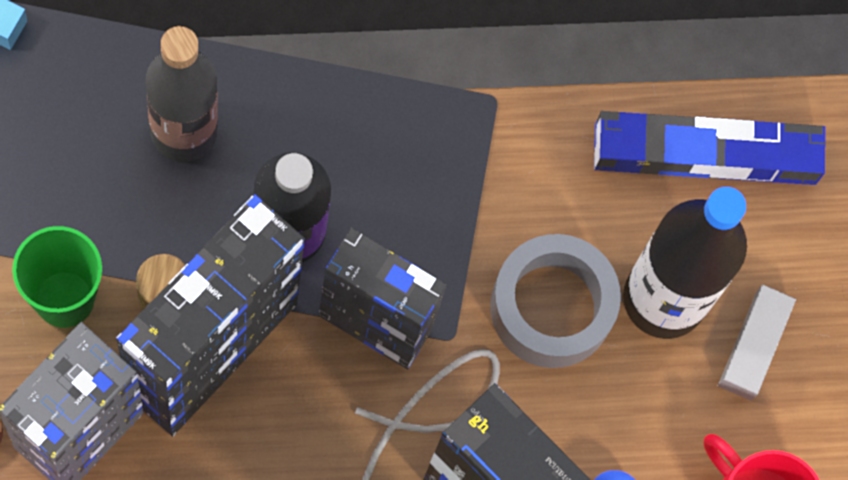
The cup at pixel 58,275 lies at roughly two hundred thirty-one centimetres from the camera.
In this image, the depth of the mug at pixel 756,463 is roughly two hundred twenty-eight centimetres.
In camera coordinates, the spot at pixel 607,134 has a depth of two hundred thirty-four centimetres.
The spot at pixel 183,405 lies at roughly two hundred twenty-one centimetres from the camera.
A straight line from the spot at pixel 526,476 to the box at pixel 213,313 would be twenty-eight centimetres long.
